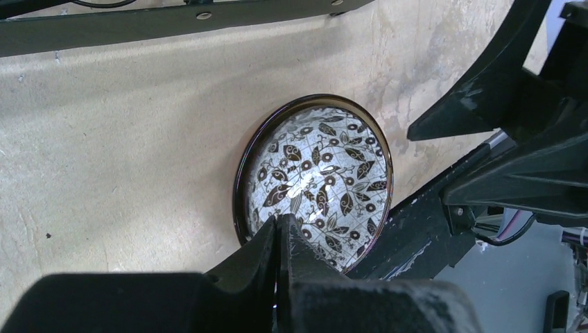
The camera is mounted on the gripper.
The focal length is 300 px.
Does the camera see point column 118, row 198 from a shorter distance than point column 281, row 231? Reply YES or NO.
NO

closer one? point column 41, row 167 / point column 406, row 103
point column 41, row 167

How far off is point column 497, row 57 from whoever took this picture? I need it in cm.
20.4 centimeters

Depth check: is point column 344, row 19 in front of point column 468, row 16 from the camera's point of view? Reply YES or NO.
YES

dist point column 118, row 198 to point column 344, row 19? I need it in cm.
23.8 centimeters

